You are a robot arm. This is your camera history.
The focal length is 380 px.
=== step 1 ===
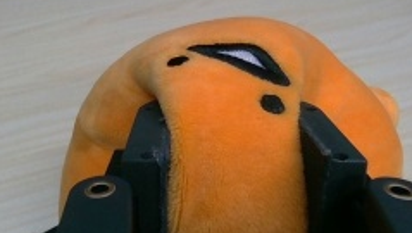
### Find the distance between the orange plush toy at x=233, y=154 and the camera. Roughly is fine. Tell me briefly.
The camera is 3 in from the orange plush toy at x=233, y=154.

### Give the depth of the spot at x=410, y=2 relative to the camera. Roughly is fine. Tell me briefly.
Approximately 17 in.

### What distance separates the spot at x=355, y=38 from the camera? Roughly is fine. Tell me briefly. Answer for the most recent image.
Approximately 14 in.

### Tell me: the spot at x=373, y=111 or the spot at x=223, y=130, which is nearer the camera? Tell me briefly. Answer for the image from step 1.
It's the spot at x=223, y=130.

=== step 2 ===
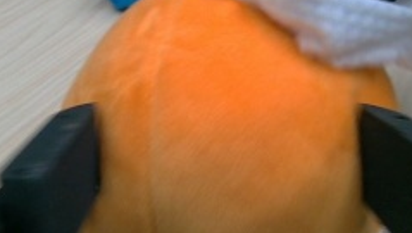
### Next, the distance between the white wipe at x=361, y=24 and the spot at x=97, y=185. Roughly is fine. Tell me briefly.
I get 3 in.

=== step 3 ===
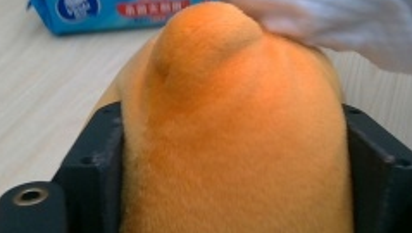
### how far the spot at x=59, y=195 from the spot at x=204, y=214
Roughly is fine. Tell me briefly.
My estimate is 1 in.

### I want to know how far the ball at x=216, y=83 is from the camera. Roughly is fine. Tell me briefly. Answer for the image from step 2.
About 3 in from the camera.

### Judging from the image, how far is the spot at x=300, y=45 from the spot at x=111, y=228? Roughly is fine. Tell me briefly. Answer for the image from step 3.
2 in

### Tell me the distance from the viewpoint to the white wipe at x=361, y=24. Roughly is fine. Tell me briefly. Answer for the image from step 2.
Maybe 4 in.

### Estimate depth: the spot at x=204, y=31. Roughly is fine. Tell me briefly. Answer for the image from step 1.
Estimated at 5 in.

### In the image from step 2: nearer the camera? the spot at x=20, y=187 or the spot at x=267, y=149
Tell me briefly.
Should be the spot at x=20, y=187.

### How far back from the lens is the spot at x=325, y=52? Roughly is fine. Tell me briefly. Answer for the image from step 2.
Approximately 4 in.

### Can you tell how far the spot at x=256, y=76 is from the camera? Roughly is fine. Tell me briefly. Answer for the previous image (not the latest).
4 in from the camera.

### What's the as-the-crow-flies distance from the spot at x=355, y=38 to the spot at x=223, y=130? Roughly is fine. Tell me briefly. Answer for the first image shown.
That's roughly 12 in.

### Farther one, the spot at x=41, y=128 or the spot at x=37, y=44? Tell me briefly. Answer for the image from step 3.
The spot at x=37, y=44 is further away.

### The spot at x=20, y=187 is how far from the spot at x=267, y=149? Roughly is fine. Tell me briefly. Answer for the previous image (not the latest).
Roughly 2 in in a straight line.

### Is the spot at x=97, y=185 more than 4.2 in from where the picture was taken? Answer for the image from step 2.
No

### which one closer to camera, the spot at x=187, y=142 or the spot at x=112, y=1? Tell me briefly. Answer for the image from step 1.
The spot at x=187, y=142, it seems.

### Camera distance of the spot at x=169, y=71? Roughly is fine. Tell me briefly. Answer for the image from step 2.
Its depth is about 3 in.

